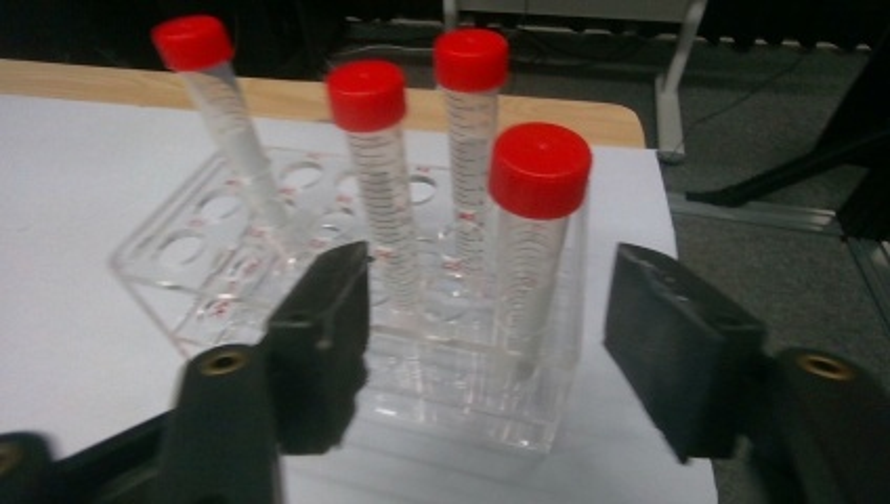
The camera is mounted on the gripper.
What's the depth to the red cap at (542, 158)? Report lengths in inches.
3.6

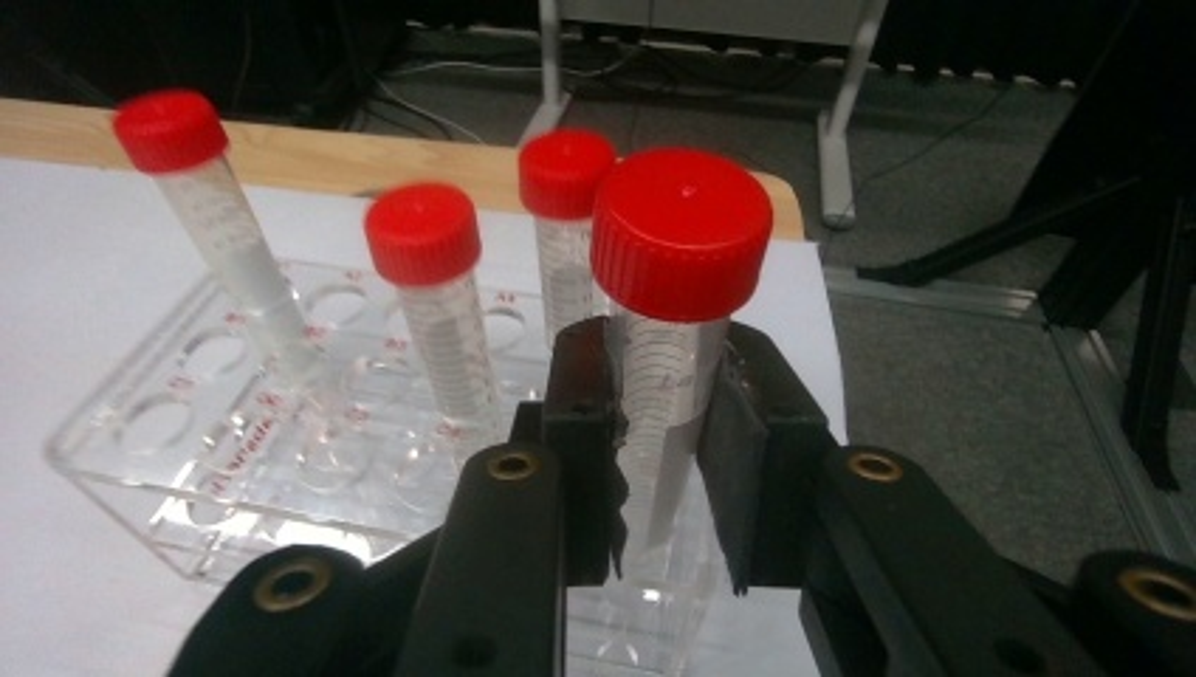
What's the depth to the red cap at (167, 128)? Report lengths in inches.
5.3

